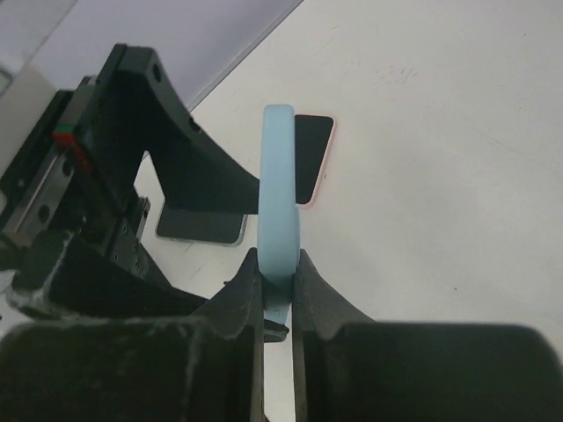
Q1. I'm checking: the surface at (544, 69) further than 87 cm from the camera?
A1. No

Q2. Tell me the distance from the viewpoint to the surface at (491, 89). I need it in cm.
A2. 46.5 cm

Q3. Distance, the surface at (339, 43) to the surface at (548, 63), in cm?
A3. 30.1 cm

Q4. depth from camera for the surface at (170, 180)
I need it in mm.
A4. 204 mm

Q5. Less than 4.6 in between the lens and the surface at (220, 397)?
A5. Yes

